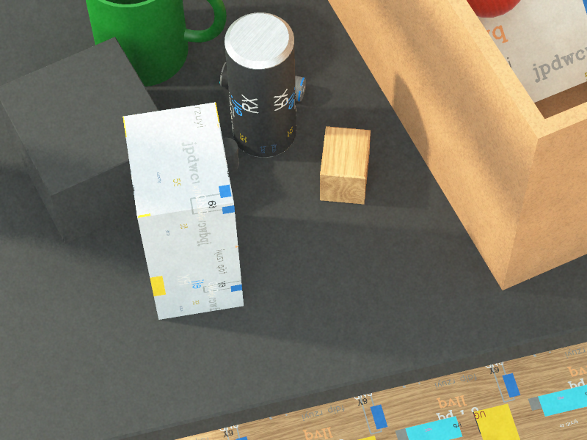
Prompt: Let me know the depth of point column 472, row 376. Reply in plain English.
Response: From the lens, point column 472, row 376 is about 185.1 cm away.

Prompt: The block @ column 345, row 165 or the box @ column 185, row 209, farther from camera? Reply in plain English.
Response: Of the pair the block @ column 345, row 165 and the box @ column 185, row 209, the one farther out is the block.

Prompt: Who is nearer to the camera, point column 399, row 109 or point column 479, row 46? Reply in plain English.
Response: From the camera's viewpoint, the closer of point column 399, row 109 and point column 479, row 46 is point column 479, row 46.

